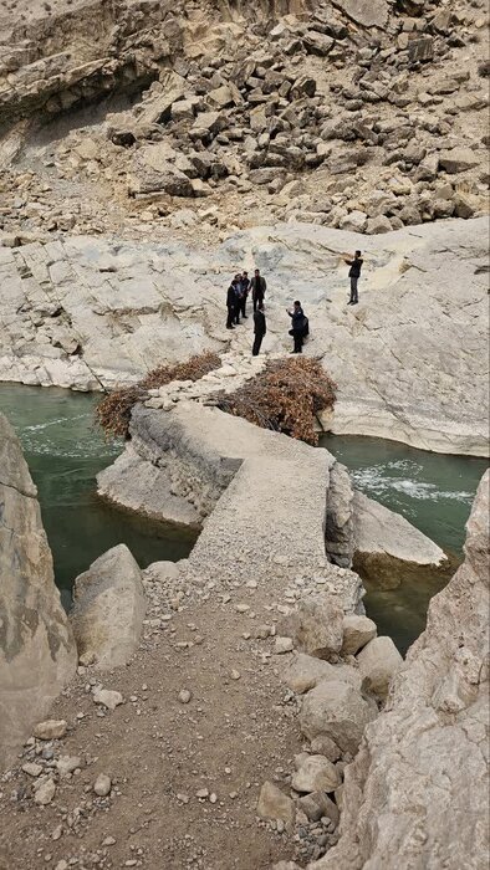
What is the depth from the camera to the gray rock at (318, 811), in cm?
493.0
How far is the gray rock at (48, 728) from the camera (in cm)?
573.4
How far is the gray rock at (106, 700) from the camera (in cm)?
617.2
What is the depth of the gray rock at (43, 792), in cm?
518.0
